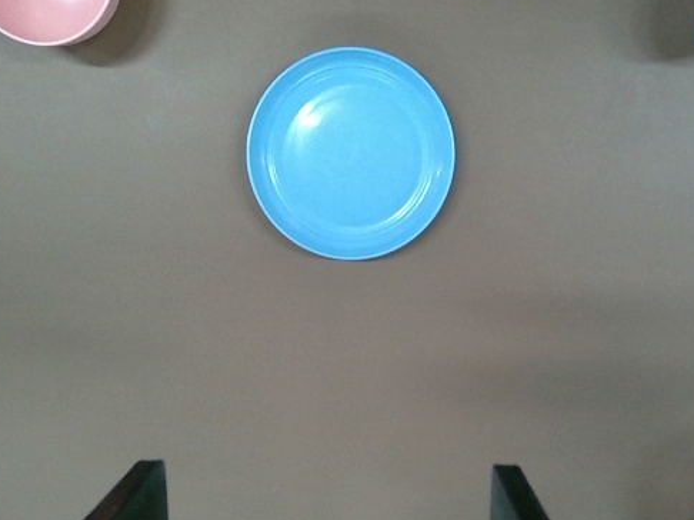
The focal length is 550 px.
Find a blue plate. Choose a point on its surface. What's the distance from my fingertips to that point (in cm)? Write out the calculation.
Where the fingertips would meet: at (334, 477), depth ≈ 16.4 cm
Blue plate: at (349, 145), depth ≈ 54.1 cm
Forward = object depth − fingertip depth = 54.1 − 16.4 = 37.7 cm
Right of the fingertips ≈ -1.0 cm
Down from the fingertips ≈ -18.8 cm
Straight-line distance = √(forward² + right² + down²) = √(37.7² + (-1.0)² + (-18.8)²) = 42.1 cm
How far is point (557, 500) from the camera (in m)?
0.619
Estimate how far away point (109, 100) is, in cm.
54.2
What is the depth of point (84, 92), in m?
0.541
